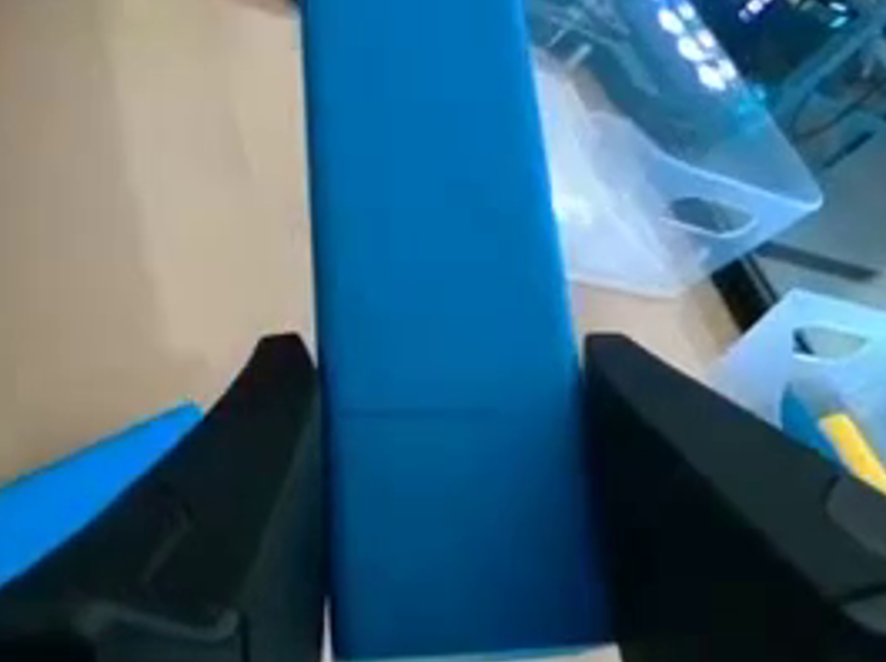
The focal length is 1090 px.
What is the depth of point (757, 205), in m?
0.473
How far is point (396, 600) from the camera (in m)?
0.092
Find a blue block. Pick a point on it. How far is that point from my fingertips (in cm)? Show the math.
Where the fingertips would meet: pixel (439, 398), depth ≈ 10.9 cm
Blue block: pixel (466, 583), depth ≈ 9.2 cm
Forward = object depth - fingertip depth = 9.2 - 10.9 = -1.7 cm
Right of the fingertips ≈ 0.1 cm
Down from the fingertips ≈ 1.3 cm
Straight-line distance = sqrt(forward^2 + right^2 + down^2) = sqrt((-1.7)^2 + 0.1^2 + 1.3^2) = 2.1 cm
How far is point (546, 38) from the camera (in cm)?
61.9
